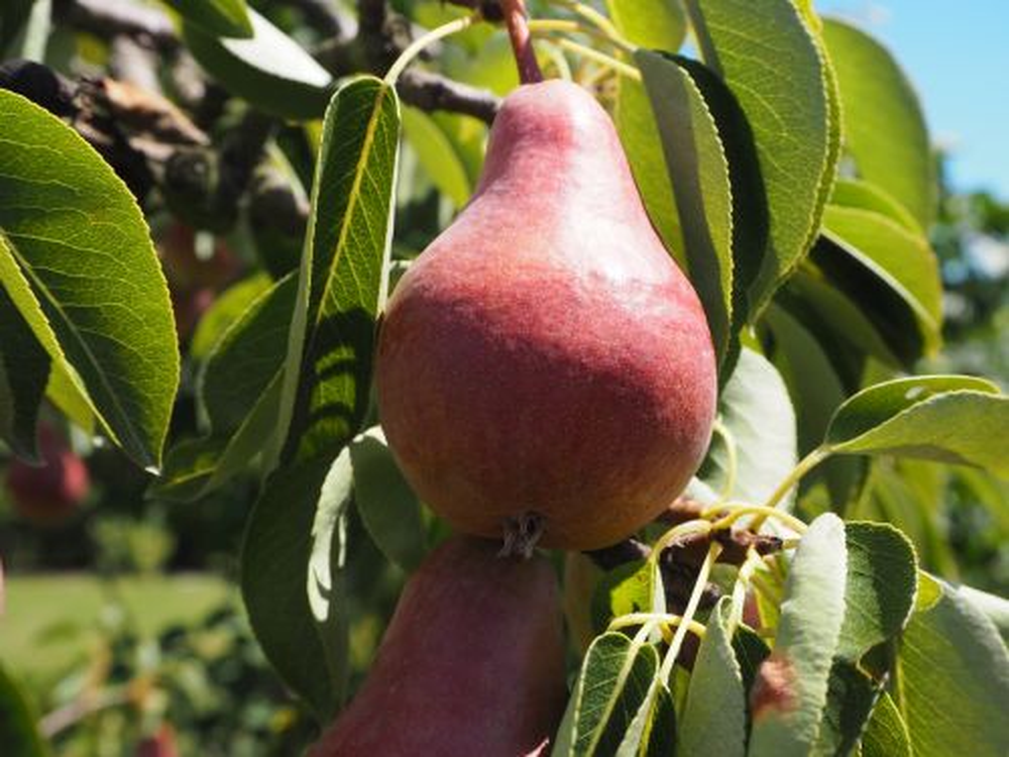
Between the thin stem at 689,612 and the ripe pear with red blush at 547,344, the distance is 6 centimetres.
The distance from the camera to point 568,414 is 40 centimetres.
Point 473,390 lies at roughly 40 centimetres from the camera.
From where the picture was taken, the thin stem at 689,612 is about 42 centimetres away.
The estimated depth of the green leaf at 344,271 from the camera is 45 centimetres.
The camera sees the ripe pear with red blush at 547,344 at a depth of 40 centimetres.
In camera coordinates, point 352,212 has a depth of 45 centimetres.
